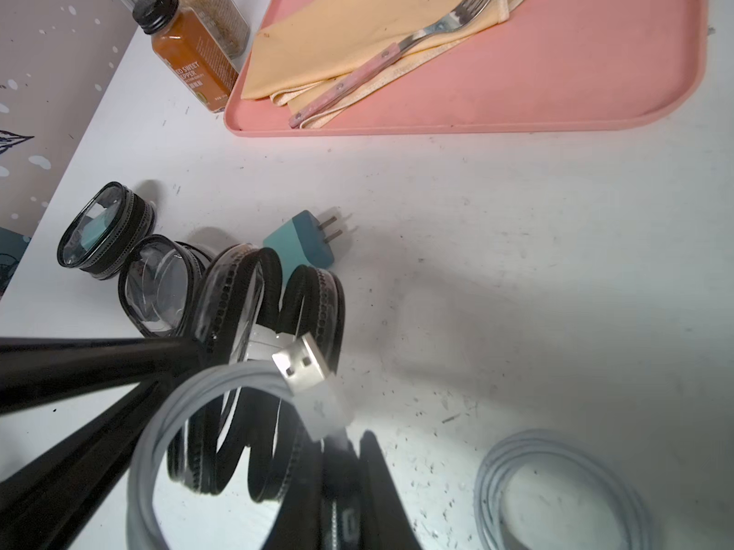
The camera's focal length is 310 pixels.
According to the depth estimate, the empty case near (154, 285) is 24.7 centimetres from the camera.
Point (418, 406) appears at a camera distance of 19.5 centimetres.
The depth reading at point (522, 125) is 22.2 centimetres.
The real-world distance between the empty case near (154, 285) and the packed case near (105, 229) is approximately 11.6 centimetres.
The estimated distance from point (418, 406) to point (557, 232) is 13.2 centimetres.
